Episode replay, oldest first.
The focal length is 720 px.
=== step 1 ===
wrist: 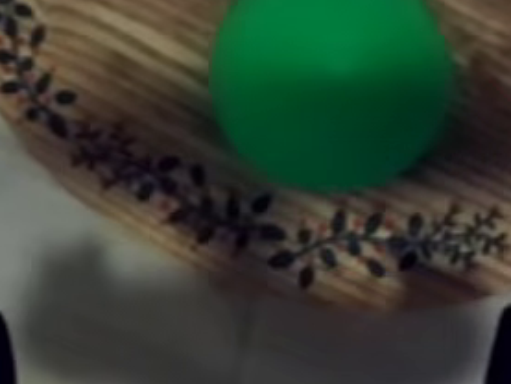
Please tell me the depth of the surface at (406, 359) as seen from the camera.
11.4 in

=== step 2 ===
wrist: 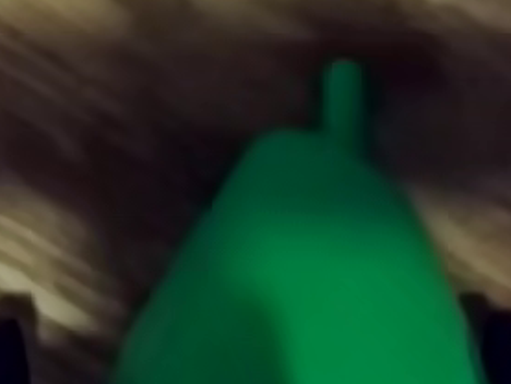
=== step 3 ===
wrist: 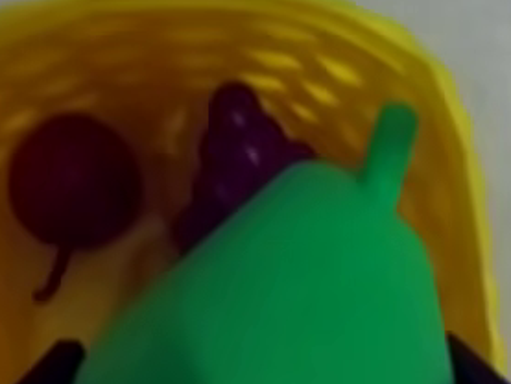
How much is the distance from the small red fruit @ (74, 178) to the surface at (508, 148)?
7.4 in

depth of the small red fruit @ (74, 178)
10.4 in

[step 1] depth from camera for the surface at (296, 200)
10.7 in

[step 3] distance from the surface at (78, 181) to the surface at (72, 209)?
0.4 in

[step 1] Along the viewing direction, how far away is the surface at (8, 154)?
11.8 in

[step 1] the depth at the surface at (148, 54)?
10.5 in

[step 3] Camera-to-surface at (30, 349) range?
10.9 in

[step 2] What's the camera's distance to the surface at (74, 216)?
6.4 in

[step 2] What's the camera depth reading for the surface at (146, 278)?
6.5 in

